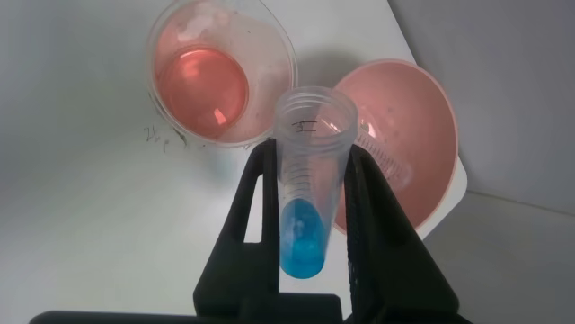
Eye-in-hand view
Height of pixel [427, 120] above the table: 2.1 inches
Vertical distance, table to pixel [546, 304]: 2.1 inches
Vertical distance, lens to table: 10.3 inches
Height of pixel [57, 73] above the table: 0.0 inches
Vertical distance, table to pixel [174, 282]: 0.0 inches
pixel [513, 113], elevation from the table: 3.2 inches
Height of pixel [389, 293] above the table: 8.4 inches
